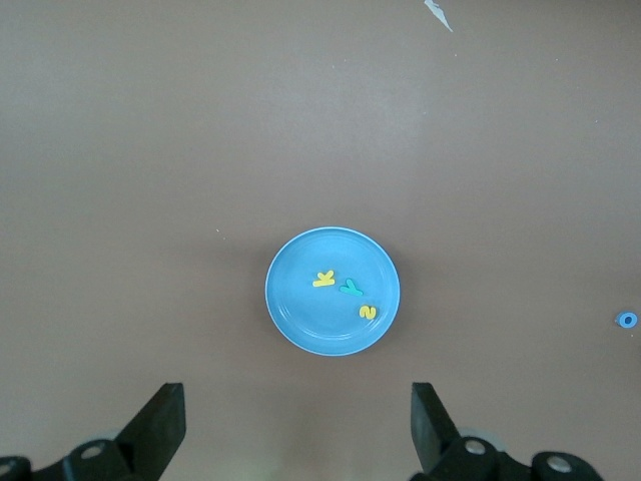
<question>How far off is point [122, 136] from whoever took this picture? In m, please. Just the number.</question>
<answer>0.569</answer>
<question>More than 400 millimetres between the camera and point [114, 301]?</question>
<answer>Yes</answer>
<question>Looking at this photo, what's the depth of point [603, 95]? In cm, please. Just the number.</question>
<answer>52.2</answer>
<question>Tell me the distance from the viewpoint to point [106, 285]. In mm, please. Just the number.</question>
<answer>614</answer>
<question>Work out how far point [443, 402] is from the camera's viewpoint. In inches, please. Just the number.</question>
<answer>24.4</answer>
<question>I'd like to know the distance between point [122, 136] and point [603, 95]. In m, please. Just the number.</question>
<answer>0.680</answer>
